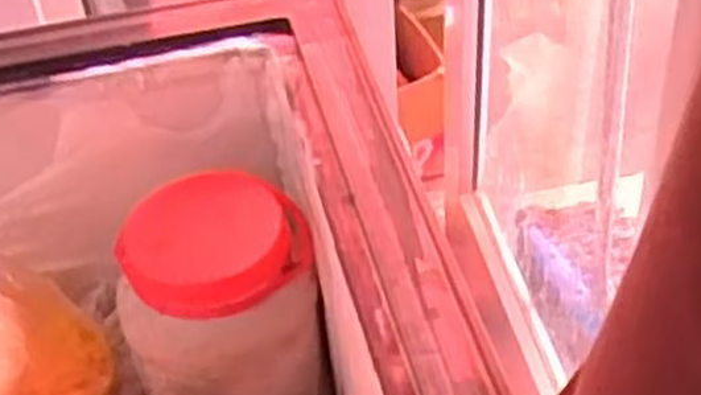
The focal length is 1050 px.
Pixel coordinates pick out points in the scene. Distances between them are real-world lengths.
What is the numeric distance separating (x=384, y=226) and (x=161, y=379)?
301 millimetres

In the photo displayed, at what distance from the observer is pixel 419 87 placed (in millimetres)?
1959

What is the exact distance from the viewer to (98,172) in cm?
99.6

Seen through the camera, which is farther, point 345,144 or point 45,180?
point 45,180

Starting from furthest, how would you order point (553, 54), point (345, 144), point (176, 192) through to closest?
point (553, 54) > point (176, 192) > point (345, 144)

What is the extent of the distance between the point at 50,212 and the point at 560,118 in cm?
111.4

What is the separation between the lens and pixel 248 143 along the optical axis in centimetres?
101.5

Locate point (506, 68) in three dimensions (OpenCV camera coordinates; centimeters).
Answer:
(25.5, -21.2, 172.7)

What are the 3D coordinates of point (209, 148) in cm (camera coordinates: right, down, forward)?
(-13.5, -4.6, 101.0)

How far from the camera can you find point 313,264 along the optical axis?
0.916 meters

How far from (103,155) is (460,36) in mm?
1121

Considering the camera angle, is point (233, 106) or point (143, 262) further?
point (233, 106)

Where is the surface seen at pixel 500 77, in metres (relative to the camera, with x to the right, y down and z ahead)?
(0.248, -0.197, 1.734)

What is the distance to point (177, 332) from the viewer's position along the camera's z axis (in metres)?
0.870

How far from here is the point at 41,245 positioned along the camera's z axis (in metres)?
1.015

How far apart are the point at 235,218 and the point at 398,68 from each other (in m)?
1.299

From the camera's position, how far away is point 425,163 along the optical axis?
2.026 meters

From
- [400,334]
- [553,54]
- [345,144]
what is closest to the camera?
[400,334]

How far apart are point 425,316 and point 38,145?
455 millimetres

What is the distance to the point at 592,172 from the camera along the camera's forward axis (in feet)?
6.545

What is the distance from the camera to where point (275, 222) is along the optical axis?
0.916m

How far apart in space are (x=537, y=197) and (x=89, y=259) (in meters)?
1.084
